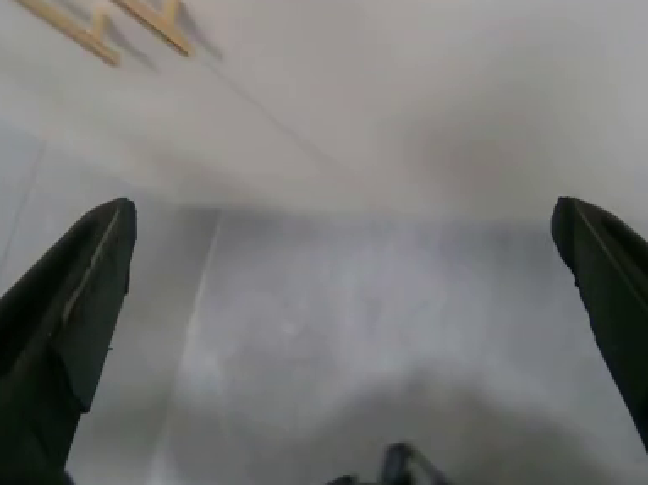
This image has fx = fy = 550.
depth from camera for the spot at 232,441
Approximately 99.3 centimetres

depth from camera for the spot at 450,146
Approximately 49.8 centimetres

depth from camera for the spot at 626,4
Approximately 28.9 centimetres

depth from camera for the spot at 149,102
Approximately 54.3 centimetres

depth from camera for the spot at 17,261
Approximately 75.9 centimetres

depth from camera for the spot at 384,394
Approximately 83.8 centimetres

